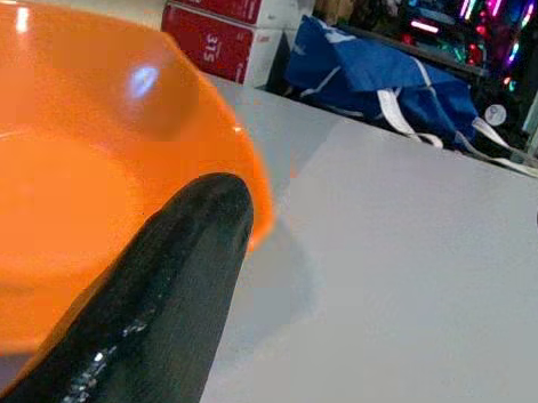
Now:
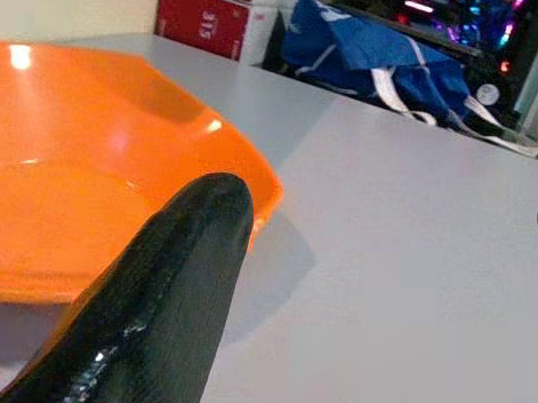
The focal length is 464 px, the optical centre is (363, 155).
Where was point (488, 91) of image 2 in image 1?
[495, 112]
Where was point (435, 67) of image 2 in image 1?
[442, 88]
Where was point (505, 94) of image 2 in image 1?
[513, 114]
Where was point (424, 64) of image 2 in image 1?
[430, 85]
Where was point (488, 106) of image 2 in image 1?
[496, 127]
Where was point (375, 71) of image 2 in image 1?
[380, 92]
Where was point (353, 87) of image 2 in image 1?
[358, 109]
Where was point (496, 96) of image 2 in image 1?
[504, 116]
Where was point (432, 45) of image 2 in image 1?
[438, 65]
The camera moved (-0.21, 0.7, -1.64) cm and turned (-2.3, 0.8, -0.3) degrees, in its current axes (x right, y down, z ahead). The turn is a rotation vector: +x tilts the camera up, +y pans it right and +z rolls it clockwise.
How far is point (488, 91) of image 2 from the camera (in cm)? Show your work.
Match in image 1: (495, 112)
Lens distortion: small
Without the rotation = (495, 112) rotated by (2.3, -0.8, 0.3) degrees = (489, 94)
Disparity in y = 94 − 91 = 3 px, too small to triangulate
Estimated depth ≈ 102.7 cm
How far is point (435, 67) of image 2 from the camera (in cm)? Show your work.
Match in image 1: (442, 88)
Lens distortion: small
Without the rotation = (442, 88) rotated by (2.3, -0.8, 0.3) degrees = (436, 69)
Disparity in y = 69 − 67 = 2 px, too small to triangulate
Estimated depth ≈ 88.7 cm
